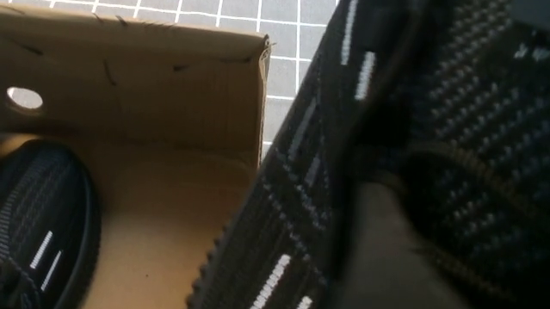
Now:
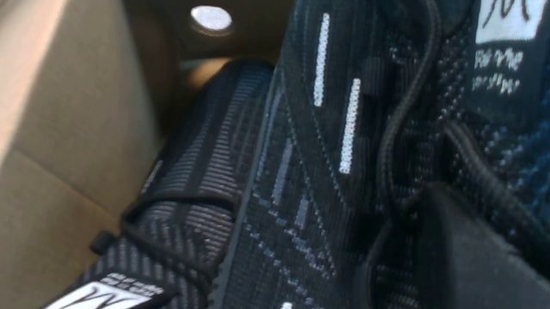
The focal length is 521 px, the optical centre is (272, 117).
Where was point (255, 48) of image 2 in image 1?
[63, 130]
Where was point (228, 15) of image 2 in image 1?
[40, 98]
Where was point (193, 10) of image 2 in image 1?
[8, 90]
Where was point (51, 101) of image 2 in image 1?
out of view
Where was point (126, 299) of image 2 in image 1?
out of view
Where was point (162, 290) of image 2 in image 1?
out of view
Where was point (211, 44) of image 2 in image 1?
[20, 121]
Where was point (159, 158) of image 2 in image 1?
out of view
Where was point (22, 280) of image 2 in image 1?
out of view
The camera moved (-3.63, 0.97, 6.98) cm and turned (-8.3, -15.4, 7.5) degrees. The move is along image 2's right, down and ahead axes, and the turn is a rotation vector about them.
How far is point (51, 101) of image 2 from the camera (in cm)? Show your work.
Match in image 1: out of view, so can't triangulate
Depth by eye ≈ 22.9 cm
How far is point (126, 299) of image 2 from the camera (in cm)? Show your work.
Match in image 1: out of view, so can't triangulate
Depth by eye ≈ 18.2 cm
